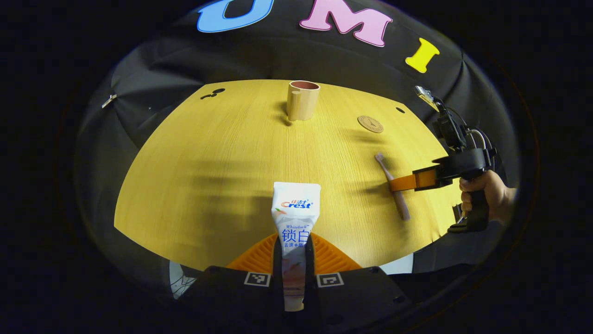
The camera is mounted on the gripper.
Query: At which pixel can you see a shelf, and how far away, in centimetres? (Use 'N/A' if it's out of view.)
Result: N/A
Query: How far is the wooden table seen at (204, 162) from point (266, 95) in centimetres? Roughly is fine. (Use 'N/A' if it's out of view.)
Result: Between the wooden table seen at (204, 162) and point (266, 95), the distance is 34 cm.
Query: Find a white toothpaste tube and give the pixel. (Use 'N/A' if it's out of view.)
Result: (295, 211)
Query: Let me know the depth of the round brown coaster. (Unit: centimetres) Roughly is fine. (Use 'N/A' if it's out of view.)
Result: From the lens, the round brown coaster is about 40 cm away.
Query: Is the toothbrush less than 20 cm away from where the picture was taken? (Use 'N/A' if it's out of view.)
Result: no
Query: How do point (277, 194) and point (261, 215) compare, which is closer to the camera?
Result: Point (277, 194) and point (261, 215) differ in depth, and the closer of them is point (277, 194).
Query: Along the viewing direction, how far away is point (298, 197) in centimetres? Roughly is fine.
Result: Point (298, 197) is at a depth of 13 cm.
